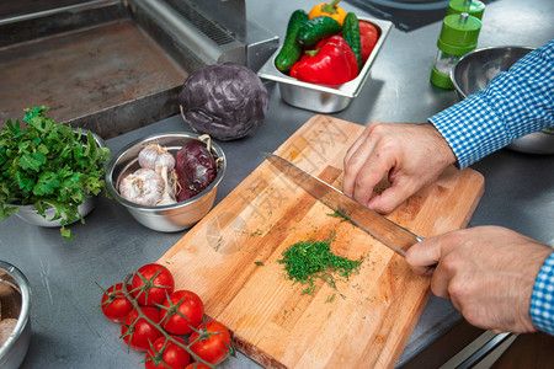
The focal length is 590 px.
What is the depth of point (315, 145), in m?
0.822
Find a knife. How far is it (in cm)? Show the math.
Location: (347, 207)
Endpoints: (262, 153), (411, 245)
Span in the image = √((411 − 262)² + (245 − 153)²) = 175 px
Real span ≈ 21.3 cm
Distance = focal length × real span ÷ span in the image = 590 × 21.3 ÷ 175 = 71.8 cm
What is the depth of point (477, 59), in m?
0.888
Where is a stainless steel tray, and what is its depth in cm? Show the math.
Location: (323, 91)
Endpoints: (282, 97), (393, 26)
Span in the image = √((393 − 282)² + (97 − 26)²) = 132 px
Real span ≈ 19.5 cm
Distance = focal length × real span ÷ span in the image = 590 × 19.5 ÷ 132 = 87.2 cm
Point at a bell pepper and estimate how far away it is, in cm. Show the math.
Location: (328, 63)
Endpoints: (294, 73), (355, 55)
Span in the image = √((355 − 294)² + (73 − 55)²) = 64 px
Real span ≈ 8.9 cm
Distance = focal length × real span ÷ span in the image = 590 × 8.9 ÷ 64 = 82.0 cm
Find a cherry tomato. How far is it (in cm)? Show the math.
Location: (152, 284)
Endpoints: (138, 301), (166, 268)
Span in the image = √((166 − 138)² + (301 − 268)²) = 43 px
Real span ≈ 4.6 cm
Distance = focal length × real span ÷ span in the image = 590 × 4.6 ÷ 43 = 63.1 cm
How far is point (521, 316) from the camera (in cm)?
57.3
